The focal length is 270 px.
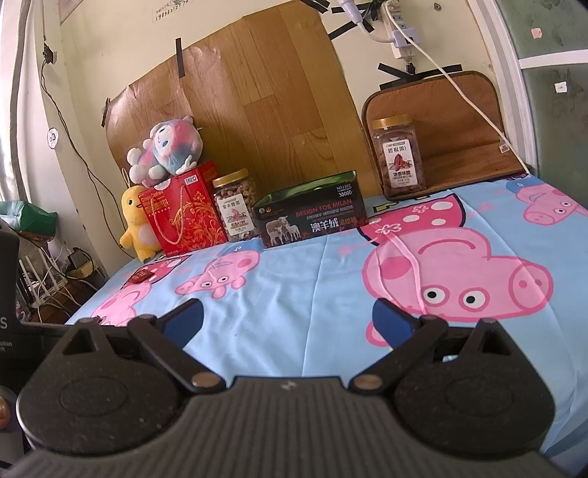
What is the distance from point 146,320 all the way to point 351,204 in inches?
16.16

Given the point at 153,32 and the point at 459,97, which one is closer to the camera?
the point at 459,97

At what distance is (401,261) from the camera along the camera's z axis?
0.319 meters

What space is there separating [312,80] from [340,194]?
32.3 cm

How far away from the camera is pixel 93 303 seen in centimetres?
55.1

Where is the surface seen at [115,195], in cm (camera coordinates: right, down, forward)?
(-61.6, -14.8, 83.2)

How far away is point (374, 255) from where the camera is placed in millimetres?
355

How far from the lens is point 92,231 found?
2.536 ft

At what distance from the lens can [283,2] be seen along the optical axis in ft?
1.606

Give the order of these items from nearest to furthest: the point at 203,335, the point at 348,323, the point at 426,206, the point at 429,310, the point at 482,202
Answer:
the point at 429,310
the point at 348,323
the point at 203,335
the point at 482,202
the point at 426,206

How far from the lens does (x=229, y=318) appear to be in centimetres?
33.4

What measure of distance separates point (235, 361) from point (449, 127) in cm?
64.0

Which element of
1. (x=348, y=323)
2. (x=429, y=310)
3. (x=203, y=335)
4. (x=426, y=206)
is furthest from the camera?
(x=426, y=206)

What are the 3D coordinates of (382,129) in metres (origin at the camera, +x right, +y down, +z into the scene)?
(0.194, -0.220, 0.510)

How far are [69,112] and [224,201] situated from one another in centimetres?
76.3

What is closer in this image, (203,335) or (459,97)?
(203,335)

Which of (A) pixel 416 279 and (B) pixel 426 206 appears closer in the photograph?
(A) pixel 416 279

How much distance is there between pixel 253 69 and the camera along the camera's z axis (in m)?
0.578

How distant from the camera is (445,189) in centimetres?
47.2

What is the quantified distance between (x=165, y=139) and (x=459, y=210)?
0.646 m

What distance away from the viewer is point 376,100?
551mm

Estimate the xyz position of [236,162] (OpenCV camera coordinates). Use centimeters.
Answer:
(-13.5, -19.6, 69.8)
